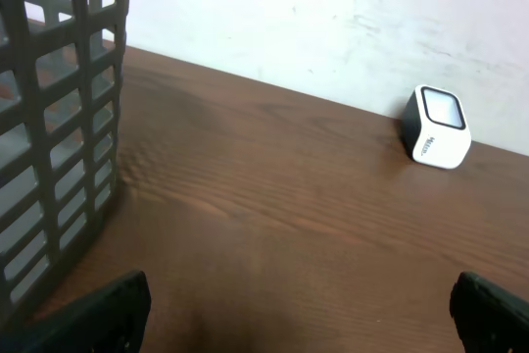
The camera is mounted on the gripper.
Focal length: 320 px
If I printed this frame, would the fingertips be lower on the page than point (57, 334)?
No.
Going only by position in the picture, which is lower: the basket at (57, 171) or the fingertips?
The fingertips.
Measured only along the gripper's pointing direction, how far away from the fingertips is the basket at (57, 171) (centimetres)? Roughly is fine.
Approx. 7 centimetres.
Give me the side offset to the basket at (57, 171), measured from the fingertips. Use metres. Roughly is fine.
0.12 metres left.
